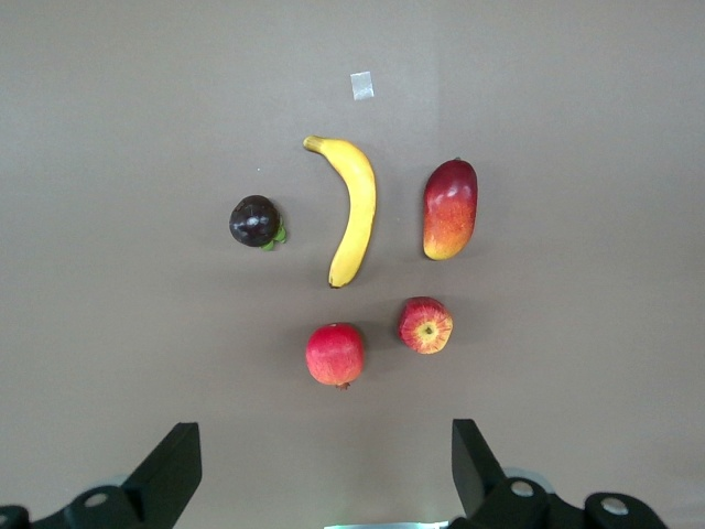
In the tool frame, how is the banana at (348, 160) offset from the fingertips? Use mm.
right 1 millimetre, then up 160 millimetres, then forward 351 millimetres
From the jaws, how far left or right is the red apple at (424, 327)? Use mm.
right 92 millimetres
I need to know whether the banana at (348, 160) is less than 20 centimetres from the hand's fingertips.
no
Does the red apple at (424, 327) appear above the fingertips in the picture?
yes
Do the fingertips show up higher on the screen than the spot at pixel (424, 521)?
yes
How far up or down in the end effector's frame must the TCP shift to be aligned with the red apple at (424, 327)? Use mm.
down 38 millimetres
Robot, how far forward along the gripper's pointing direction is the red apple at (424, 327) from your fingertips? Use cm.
34.5 centimetres
